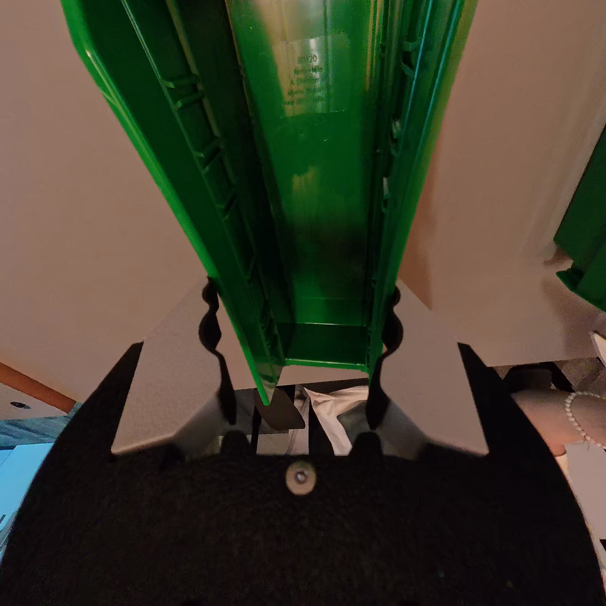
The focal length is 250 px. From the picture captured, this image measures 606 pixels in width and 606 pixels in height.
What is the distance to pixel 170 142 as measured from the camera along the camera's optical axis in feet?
0.307

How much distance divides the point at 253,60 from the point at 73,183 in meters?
0.212

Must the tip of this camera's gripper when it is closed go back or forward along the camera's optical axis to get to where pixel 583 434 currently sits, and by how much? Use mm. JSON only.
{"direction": "forward", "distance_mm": 188}

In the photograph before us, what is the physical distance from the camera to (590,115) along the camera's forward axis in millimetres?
178

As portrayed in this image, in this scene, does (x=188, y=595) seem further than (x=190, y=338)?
No

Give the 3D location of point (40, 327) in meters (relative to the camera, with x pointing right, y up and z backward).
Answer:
(-0.398, -0.037, -0.386)

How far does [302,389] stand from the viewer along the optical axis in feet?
3.322

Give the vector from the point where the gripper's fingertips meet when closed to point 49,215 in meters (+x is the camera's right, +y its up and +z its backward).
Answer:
(-0.253, 0.074, -0.102)

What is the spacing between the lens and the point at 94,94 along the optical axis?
185mm

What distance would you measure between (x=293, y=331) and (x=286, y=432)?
2.781 metres

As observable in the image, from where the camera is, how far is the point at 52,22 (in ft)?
0.527

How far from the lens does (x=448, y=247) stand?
25.7 cm

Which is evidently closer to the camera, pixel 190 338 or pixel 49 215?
pixel 190 338

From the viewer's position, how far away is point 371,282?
0.532 feet

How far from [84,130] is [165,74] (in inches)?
6.96

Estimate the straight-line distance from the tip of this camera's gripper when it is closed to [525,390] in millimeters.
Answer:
561

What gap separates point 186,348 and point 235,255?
6.7 cm

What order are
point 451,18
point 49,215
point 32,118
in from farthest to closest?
point 49,215 → point 32,118 → point 451,18

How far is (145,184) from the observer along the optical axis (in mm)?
229

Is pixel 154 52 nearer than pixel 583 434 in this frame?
Yes

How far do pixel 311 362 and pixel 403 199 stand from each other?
0.181 meters

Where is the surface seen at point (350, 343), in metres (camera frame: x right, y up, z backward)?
(0.046, -0.039, -0.244)

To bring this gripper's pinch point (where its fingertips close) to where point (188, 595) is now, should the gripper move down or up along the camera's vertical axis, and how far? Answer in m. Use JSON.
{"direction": "down", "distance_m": 0.057}

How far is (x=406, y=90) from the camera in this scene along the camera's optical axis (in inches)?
3.54

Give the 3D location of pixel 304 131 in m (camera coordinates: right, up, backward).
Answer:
(0.001, 0.098, -0.146)

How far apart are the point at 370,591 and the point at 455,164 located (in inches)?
9.98

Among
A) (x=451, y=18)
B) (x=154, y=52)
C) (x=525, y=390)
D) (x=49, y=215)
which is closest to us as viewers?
(x=451, y=18)
